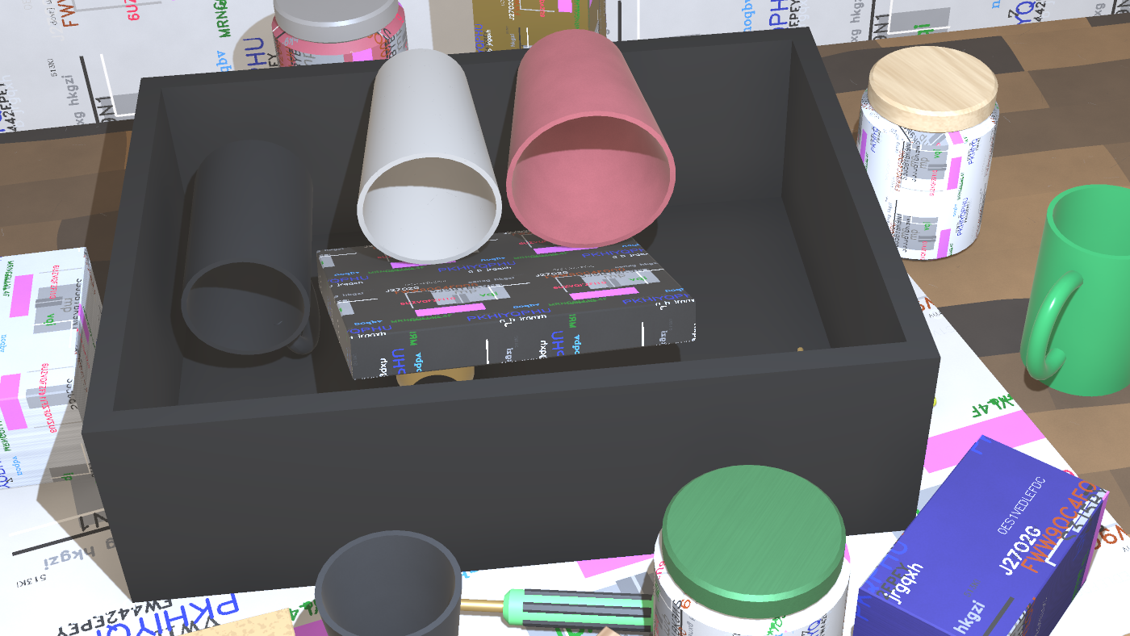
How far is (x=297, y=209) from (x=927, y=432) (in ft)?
1.21

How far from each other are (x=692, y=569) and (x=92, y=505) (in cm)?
35.5

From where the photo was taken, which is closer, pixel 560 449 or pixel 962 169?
pixel 560 449

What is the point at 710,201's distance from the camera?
42.71 inches

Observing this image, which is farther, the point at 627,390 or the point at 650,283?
the point at 650,283

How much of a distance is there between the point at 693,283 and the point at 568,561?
9.03 inches

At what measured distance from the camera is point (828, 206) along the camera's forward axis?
951 millimetres

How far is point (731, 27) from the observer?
4.646 feet

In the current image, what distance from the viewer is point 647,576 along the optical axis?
2.806ft

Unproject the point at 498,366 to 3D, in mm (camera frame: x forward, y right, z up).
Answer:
(973, -38, -28)

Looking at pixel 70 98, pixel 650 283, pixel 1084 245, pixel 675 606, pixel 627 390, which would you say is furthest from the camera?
pixel 70 98

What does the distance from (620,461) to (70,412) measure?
0.965 ft

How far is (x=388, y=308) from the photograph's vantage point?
2.798 ft

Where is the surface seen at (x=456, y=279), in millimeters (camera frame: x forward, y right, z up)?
(893, -57, 20)

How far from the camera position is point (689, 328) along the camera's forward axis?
85.9cm

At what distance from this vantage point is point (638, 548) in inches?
33.96

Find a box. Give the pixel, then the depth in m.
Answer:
[499,304], 0.855 m

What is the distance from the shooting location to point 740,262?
3.407 ft
